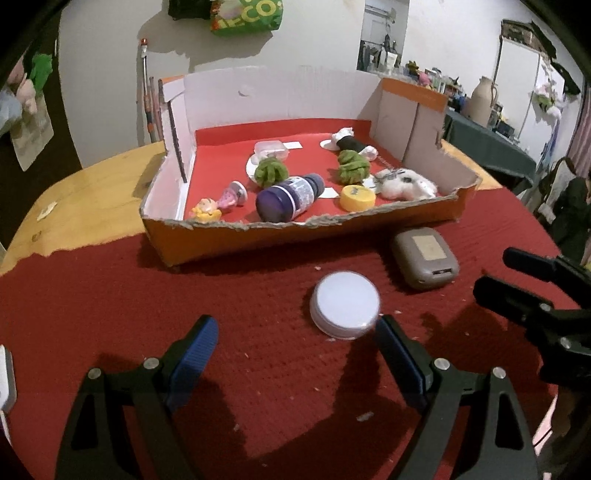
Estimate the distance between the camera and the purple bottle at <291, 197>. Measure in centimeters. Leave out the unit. 15.0
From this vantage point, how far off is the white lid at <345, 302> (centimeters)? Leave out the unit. 12.5
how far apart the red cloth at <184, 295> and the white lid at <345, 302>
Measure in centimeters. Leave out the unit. 10.1
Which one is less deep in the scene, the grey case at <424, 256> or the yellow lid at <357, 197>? grey case
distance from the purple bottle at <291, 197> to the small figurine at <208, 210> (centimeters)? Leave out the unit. 6.0
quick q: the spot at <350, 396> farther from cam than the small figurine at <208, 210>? Nope.
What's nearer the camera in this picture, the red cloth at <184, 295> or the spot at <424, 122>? red cloth at <184, 295>
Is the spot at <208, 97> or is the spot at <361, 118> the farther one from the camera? spot at <361, 118>
